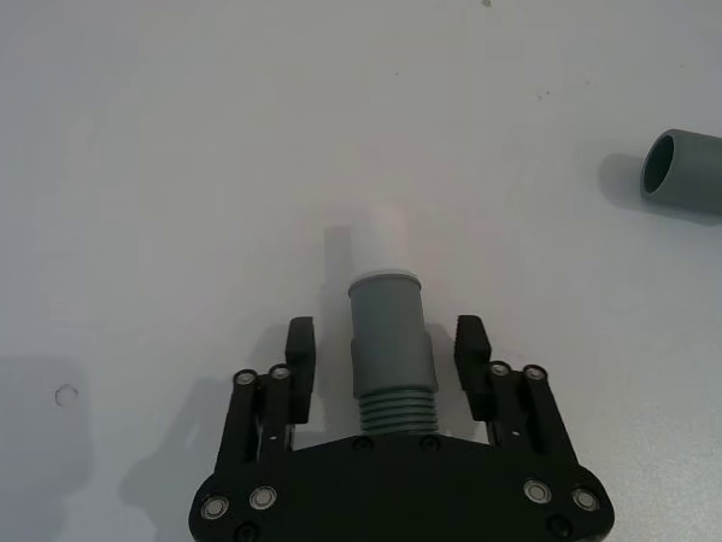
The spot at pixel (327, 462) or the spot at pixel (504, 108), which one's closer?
The spot at pixel (327, 462)

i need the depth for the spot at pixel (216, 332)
0.174 meters

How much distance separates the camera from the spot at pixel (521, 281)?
0.196 meters

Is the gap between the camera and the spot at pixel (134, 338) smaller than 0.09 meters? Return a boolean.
False

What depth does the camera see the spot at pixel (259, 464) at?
0.106 meters

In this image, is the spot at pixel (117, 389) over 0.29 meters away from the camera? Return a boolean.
False

